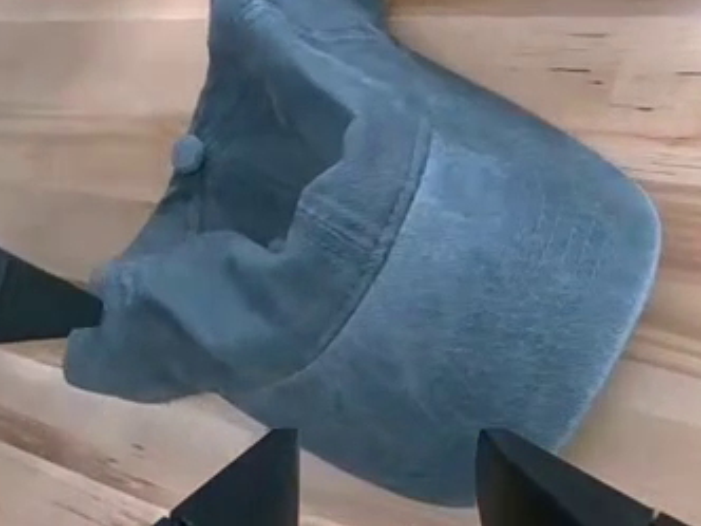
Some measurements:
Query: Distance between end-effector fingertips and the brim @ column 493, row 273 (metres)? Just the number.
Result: 0.102
